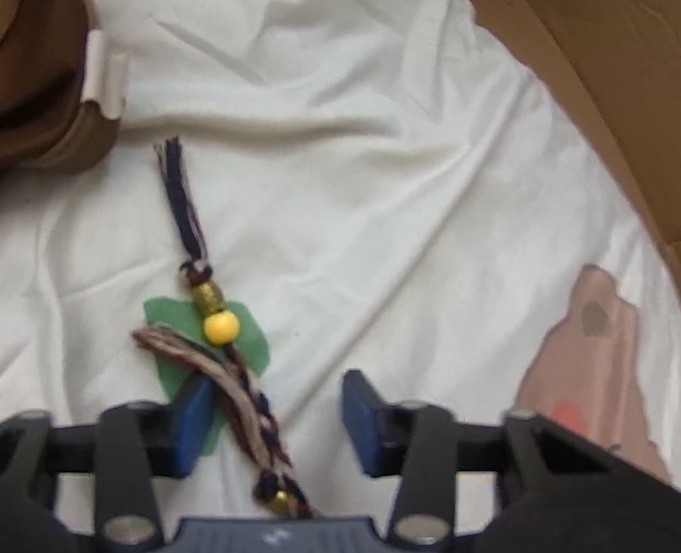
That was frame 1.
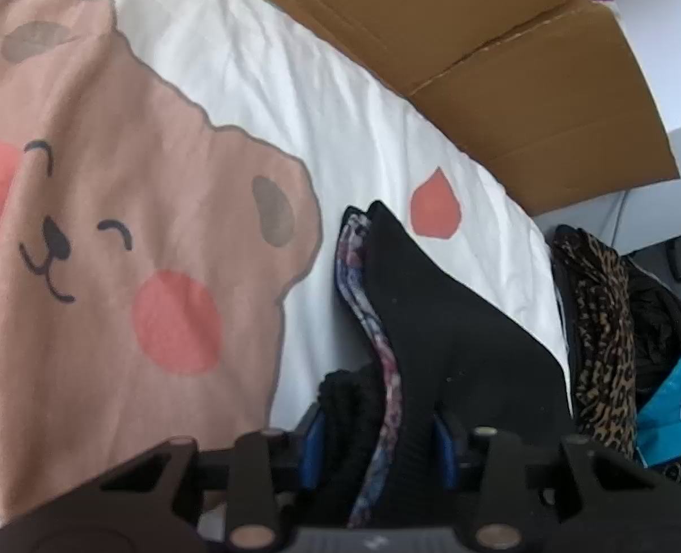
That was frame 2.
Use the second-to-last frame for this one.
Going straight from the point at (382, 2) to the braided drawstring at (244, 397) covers 0.20 metres.
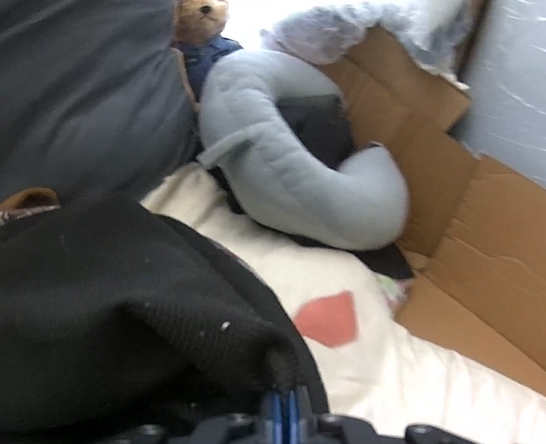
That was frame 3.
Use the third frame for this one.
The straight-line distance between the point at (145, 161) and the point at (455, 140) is 0.41 metres.
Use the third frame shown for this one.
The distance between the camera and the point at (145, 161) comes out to 0.42 metres.
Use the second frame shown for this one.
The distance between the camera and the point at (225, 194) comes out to 0.18 metres.
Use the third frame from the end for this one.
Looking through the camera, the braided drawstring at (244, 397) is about 0.15 metres away.
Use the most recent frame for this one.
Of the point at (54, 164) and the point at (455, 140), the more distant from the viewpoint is the point at (455, 140).
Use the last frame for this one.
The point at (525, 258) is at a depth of 0.50 metres.
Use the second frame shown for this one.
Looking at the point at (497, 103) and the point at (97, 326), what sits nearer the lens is the point at (97, 326).
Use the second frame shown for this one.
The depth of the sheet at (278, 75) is 0.24 metres.
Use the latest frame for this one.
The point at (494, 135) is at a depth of 0.52 metres.
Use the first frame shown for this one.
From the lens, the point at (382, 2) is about 0.23 metres away.
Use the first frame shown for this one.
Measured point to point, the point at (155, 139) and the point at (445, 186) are 0.13 metres apart.
